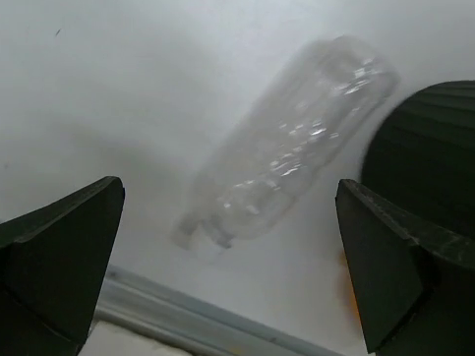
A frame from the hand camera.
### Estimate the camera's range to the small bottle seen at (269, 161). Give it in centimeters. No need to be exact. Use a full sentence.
The depth of the small bottle seen at (269, 161) is 30 cm.

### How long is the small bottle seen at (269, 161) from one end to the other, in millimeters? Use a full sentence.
Measured along its longest side, the small bottle seen at (269, 161) is about 227 mm.

